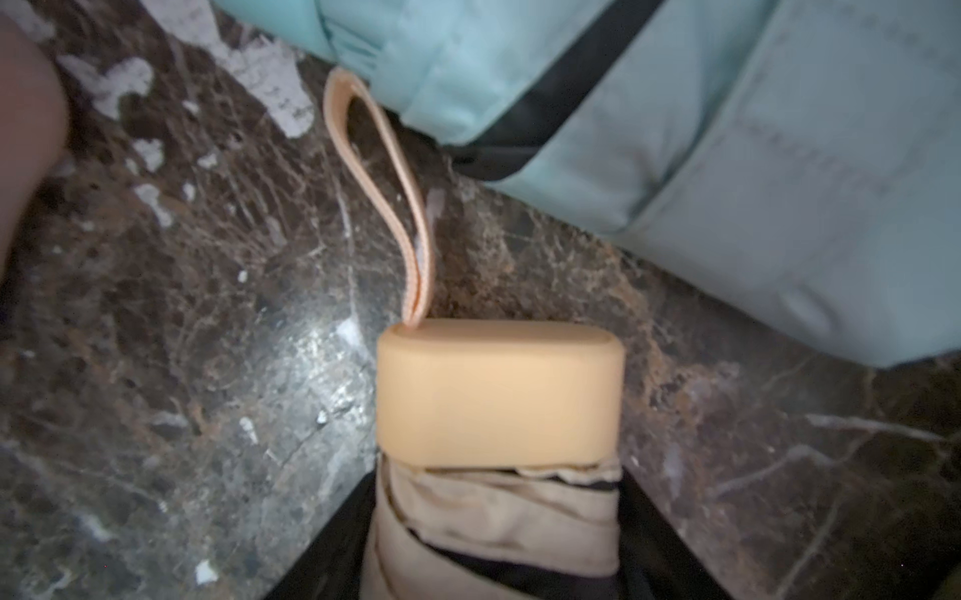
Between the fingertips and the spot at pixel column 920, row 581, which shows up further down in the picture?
the spot at pixel column 920, row 581
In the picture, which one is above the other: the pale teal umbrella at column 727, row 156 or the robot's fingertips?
the pale teal umbrella at column 727, row 156
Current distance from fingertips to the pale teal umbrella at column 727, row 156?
3.5 in
